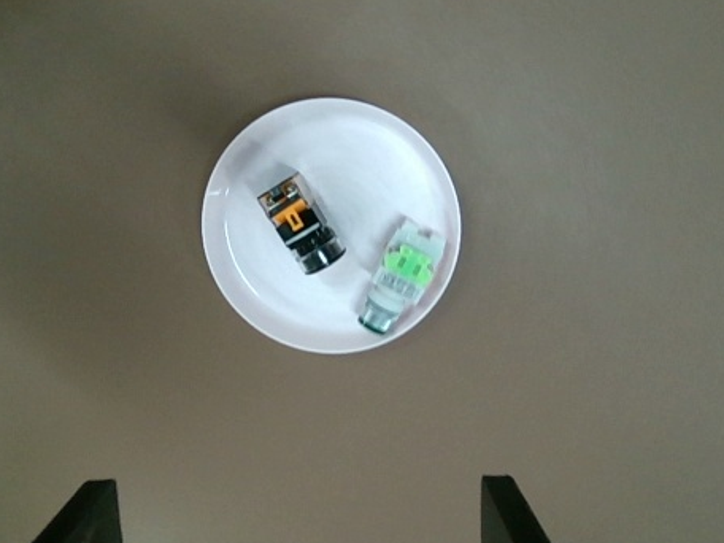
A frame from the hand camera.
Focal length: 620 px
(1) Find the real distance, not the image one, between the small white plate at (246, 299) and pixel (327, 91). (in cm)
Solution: 16.2
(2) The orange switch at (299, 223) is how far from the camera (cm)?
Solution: 41.6
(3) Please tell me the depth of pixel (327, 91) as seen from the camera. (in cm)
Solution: 42.5
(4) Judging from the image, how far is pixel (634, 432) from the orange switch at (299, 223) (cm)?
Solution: 31.0
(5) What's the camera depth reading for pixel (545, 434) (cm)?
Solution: 49.1
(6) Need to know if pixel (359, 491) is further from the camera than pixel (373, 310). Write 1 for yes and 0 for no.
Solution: 1
